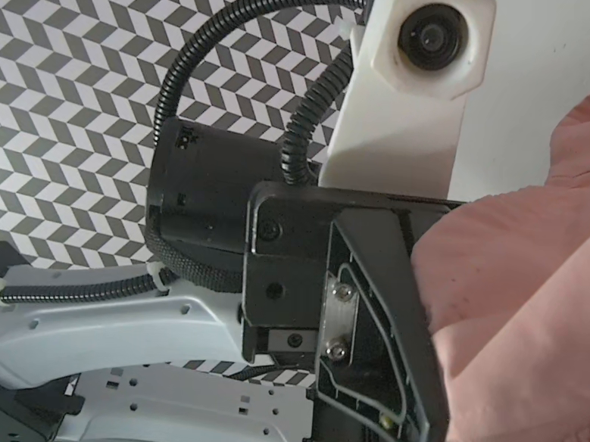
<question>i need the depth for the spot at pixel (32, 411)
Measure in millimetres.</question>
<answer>About 401 millimetres</answer>
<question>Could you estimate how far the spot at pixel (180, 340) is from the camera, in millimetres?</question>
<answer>About 349 millimetres</answer>
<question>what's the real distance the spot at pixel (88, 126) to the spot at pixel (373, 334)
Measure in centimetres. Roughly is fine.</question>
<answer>About 63 centimetres</answer>
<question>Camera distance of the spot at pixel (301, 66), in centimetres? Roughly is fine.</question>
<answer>About 70 centimetres</answer>
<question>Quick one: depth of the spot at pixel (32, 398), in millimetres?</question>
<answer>About 401 millimetres</answer>
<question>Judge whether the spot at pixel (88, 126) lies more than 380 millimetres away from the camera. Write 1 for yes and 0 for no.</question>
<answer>1</answer>
